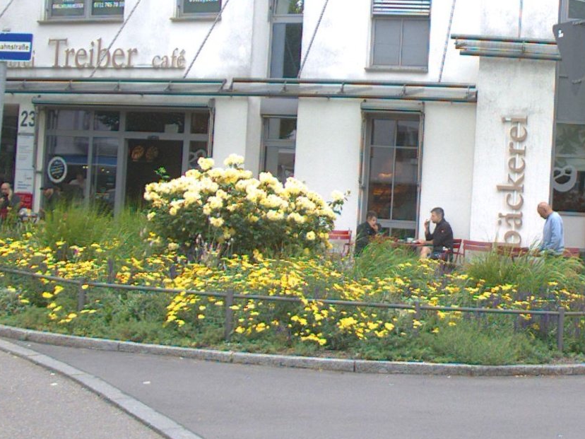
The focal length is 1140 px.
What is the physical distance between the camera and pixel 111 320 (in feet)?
34.5

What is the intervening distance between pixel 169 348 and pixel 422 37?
36.3 feet

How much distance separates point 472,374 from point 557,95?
10187 millimetres

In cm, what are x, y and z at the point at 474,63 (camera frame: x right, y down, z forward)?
(307, -251, 1908)

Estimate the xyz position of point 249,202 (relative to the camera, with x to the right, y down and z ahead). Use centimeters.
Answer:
(-47, -18, 1276)

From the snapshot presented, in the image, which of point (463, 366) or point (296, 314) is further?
point (296, 314)

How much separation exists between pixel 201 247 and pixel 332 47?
817 cm

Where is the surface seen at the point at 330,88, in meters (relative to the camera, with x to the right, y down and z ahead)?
(0.62, -2.04, 18.65)

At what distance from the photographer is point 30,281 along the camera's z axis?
11803 millimetres

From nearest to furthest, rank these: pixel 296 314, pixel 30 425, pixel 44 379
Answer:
pixel 30 425 < pixel 44 379 < pixel 296 314

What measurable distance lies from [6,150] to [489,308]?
1968 cm

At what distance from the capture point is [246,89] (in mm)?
19195

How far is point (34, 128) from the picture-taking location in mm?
23603

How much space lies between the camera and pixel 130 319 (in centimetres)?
1023

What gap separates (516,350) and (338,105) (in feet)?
34.7

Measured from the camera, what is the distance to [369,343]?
9785mm

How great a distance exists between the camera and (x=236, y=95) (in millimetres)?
21108

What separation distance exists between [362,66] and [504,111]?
2.67m

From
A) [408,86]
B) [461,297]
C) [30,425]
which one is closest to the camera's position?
[30,425]

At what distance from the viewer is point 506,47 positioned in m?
17.6

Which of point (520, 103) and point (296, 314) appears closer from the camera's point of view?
point (296, 314)

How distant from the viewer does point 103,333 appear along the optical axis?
10220 mm

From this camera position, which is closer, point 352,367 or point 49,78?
point 352,367
